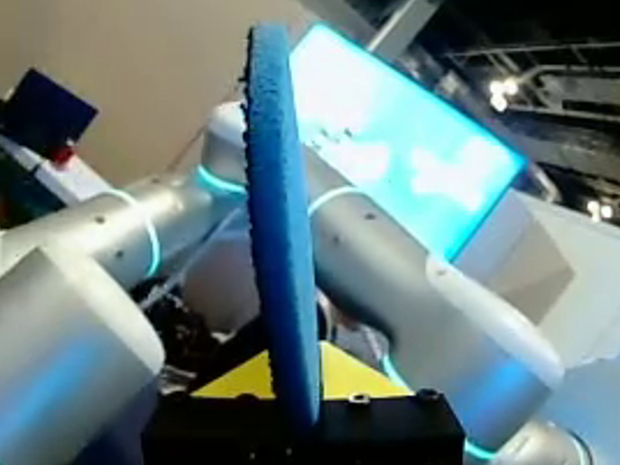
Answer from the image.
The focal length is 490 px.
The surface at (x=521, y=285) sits 265 cm from the camera.
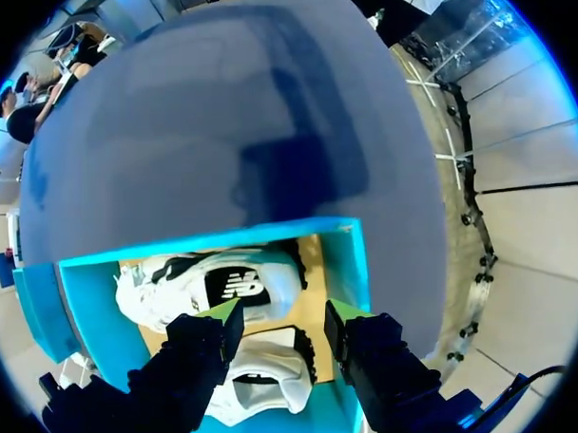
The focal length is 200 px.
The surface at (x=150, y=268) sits 21 cm from the camera.
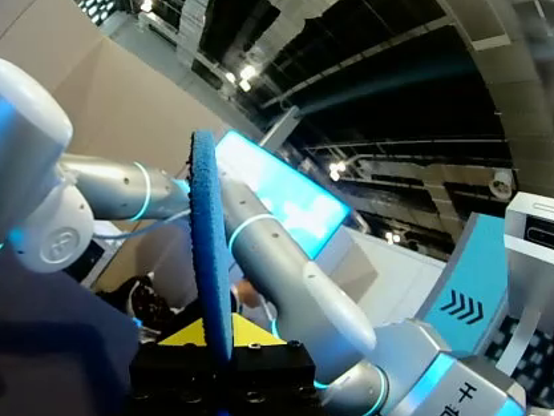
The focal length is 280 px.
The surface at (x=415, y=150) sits 638 cm from the camera.
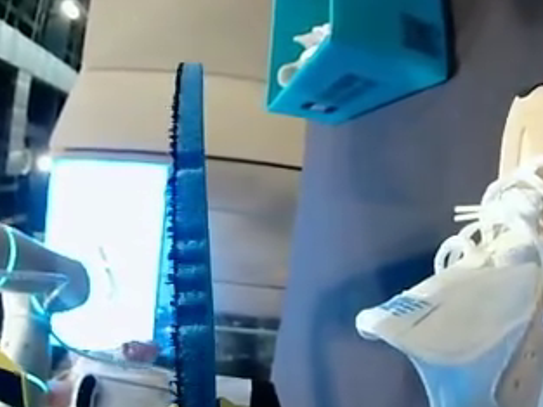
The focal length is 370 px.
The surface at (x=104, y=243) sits 174 cm from the camera.
